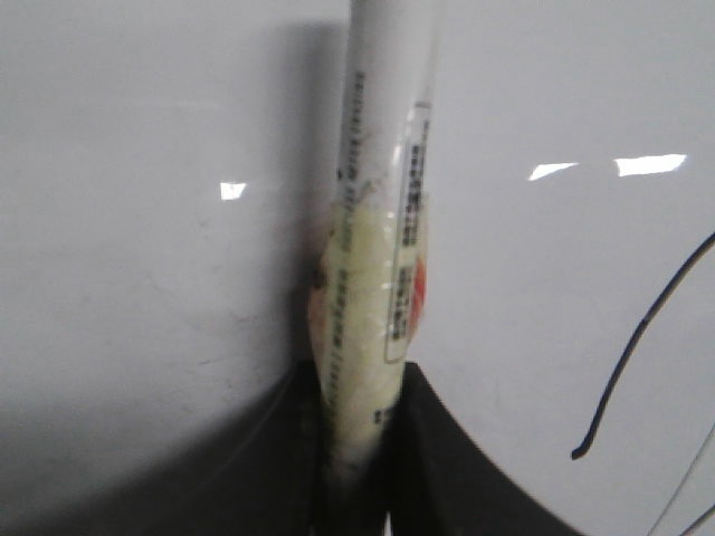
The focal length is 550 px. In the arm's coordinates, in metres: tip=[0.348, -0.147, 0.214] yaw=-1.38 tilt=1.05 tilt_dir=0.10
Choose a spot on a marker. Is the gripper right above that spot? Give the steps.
Marker: at (374, 223)
Where the gripper would land: (356, 402)
Offset right in the picture ≈ -0.007 m, after correcting for the viewing angle (in raw pixels, the point is right of the landing spot)
Offset up in the picture ≈ 0.005 m
Picture right, in the arm's axes = (cos(yaw), sin(yaw)) = (cos(-1.38), sin(-1.38)) = (0.190, -0.982)
Picture up, in the arm's axes = (-sin(yaw), cos(yaw)) = (0.982, 0.190)
Move = offset right · picture right + offset up · picture up = -0.007 · (0.190, -0.982) + 0.005 · (0.982, 0.190) = (0.004, 0.008) m
New position = tip + move = (0.348, -0.147) + (0.004, 0.008) = (0.352, -0.139) m
Length of the move = √(0.004² + 0.008²) = 0.009 m
Lined up (within 0.02 m)? 0.009 < 0.02, so yes
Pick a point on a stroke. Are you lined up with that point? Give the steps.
Stroke: at (632, 344)
Where the gripper would land: (356, 402)
Offset right in the picture ≈ 0.068 m
Offset up in the picture ≈ 0.019 m
Picture right, in the arm's axes = (cos(yaw), sin(yaw)) = (cos(-1.38), sin(-1.38)) = (0.190, -0.982)
Picture up, in the arm's axes = (-sin(yaw), cos(yaw)) = (0.982, 0.190)
Move = offset right · picture right + offset up · picture up = 0.068 · (0.190, -0.982) + 0.019 · (0.982, 0.190) = (0.032, -0.063) m
New position = tip + move = (0.348, -0.147) + (0.032, -0.063) = (0.380, -0.210) m
Length of the move = √(0.032² + (-0.063)²) = 0.071 m
Lined up (within 0.02 m)? 0.071 ≥ 0.02, so no
